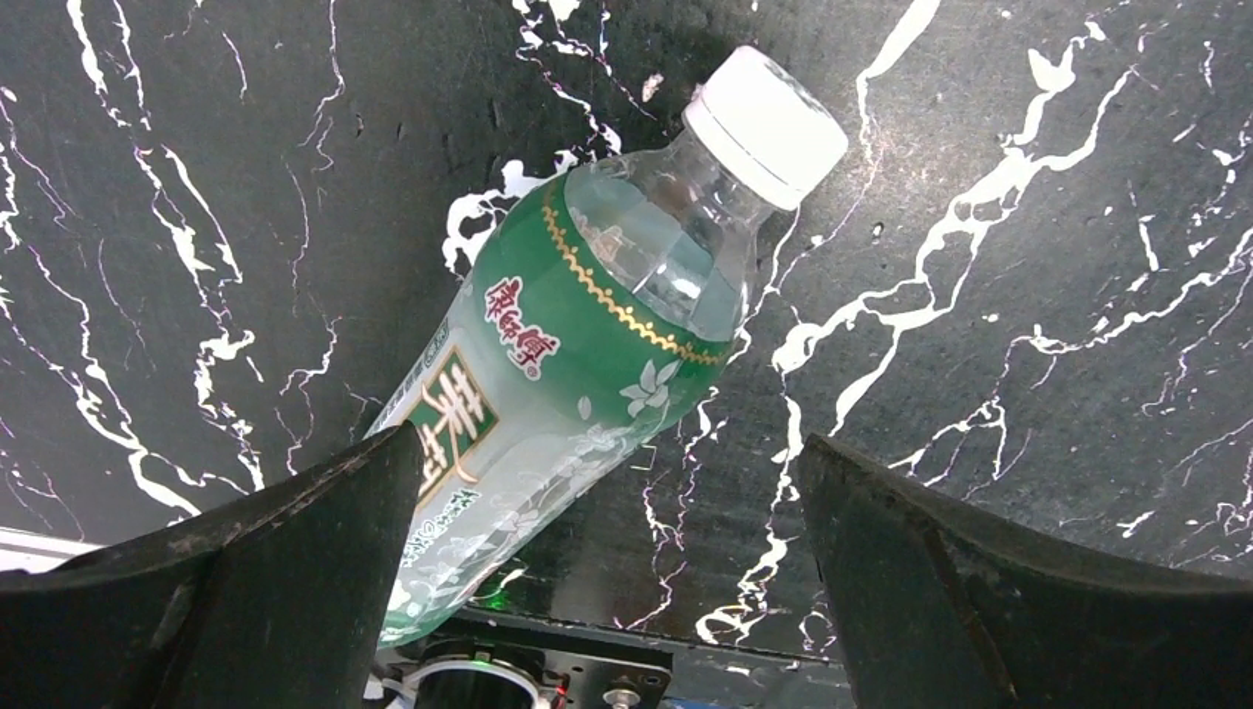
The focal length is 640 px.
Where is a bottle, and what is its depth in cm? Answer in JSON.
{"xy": [577, 353], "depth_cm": 13.0}
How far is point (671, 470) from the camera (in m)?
0.24
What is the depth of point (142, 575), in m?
0.07
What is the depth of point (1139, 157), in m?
0.16
